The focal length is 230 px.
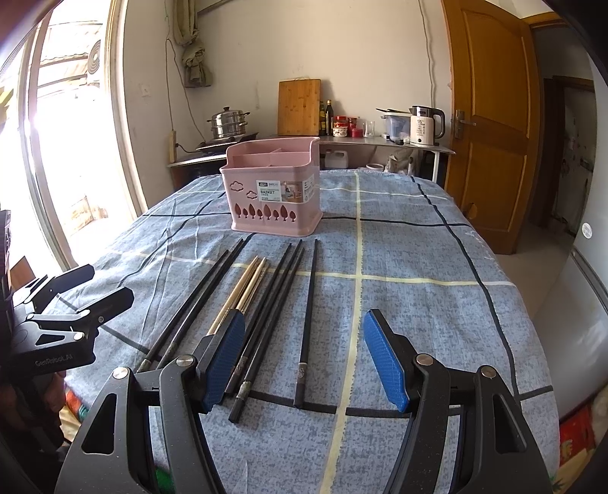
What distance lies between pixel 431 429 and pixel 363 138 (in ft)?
5.09

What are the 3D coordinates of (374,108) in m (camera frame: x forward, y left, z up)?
(1.355, -0.506, 1.027)

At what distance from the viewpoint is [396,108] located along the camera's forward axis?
1.31 meters

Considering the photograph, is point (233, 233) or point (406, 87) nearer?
point (233, 233)

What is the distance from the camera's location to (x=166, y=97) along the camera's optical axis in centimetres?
115.0

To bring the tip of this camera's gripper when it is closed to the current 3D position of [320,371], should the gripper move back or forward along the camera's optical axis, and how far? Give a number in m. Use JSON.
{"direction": "forward", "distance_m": 0.045}

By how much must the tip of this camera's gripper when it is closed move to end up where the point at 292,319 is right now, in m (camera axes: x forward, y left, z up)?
(0.094, 0.010, -0.027)

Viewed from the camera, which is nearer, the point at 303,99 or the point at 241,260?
the point at 241,260

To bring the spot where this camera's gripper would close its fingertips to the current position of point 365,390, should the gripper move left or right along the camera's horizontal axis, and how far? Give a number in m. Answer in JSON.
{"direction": "right", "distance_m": 0.048}

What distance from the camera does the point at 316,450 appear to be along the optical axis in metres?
0.12

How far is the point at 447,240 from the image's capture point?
0.31 metres

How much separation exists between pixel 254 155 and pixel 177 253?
20.2 centimetres

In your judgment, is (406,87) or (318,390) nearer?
(318,390)

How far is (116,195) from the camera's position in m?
1.22

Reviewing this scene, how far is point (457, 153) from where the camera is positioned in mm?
1097

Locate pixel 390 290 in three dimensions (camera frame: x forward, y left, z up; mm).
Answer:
(243, -96, -38)

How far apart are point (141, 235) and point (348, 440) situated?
0.50m

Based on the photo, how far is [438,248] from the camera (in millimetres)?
295

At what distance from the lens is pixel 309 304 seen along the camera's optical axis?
23.6 centimetres

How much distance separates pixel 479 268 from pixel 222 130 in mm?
1572

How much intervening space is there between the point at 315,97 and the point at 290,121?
0.26 m

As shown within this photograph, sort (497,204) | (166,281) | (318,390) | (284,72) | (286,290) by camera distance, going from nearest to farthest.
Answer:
(318,390)
(286,290)
(166,281)
(497,204)
(284,72)

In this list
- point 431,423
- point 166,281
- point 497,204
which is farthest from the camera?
point 497,204

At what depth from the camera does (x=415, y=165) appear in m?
1.43

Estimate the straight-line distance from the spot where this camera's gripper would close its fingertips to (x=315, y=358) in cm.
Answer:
7.6

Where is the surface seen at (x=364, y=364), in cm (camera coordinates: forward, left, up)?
(17.5, -5.2, -9.0)

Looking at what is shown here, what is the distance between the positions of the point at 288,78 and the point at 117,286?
1718 millimetres
